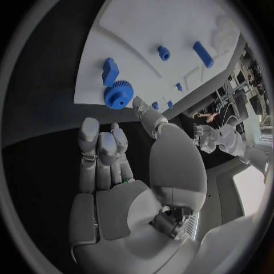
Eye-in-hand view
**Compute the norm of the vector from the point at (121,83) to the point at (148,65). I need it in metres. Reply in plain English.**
Around 0.054 metres.

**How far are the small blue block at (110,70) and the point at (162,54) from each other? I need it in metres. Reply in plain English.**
Somewhere around 0.065 metres.

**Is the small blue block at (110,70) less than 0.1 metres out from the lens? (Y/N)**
Y

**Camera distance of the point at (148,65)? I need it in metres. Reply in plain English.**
0.111 metres from the camera.

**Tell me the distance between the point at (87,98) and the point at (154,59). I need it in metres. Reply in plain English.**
It's about 0.132 metres.

